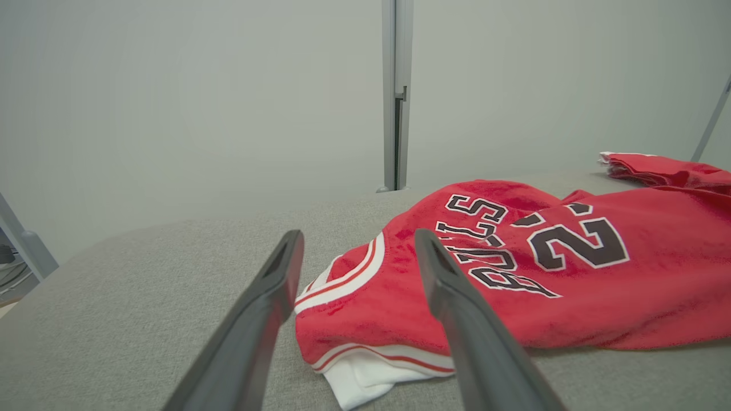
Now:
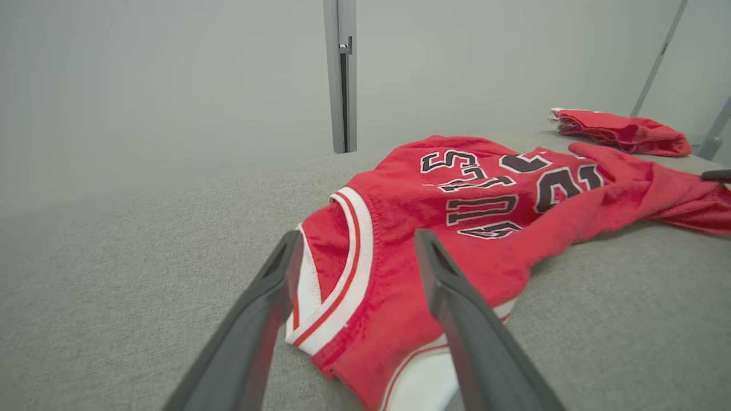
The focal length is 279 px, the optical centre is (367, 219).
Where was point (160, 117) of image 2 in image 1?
[240, 153]
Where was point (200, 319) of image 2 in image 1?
[290, 324]
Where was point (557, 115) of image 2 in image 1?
[607, 159]
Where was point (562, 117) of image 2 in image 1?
[611, 161]
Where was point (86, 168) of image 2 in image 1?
[176, 192]
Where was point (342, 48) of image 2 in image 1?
[398, 93]
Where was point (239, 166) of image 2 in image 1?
[300, 196]
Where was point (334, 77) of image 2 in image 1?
[389, 120]
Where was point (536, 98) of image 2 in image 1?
[588, 137]
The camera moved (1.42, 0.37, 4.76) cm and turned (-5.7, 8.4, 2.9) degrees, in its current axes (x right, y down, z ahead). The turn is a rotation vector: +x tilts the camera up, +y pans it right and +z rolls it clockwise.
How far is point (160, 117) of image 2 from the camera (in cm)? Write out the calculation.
Match in image 1: (240, 153)
Lens distortion: too large to triangulate
Estimated depth: about 57.1 cm
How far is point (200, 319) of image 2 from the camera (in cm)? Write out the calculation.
Match in image 1: (290, 324)
Lens distortion: small
With the camera's turn undone = (290, 324) rotated by (5.7, -8.4, -2.9) degrees = (252, 303)
Shift in x = 252 - 200 = 52 px
Pixels from centre = 252 - 367 = -115 px
Depth = (focal length * move right - pixels from centre * move ahead) / shift = (279 * 1.42 - (-115) * 4.76) / 52 = (396.18 - (-547.4)) / 52 = 943.58 / 52 = 18.1 cm
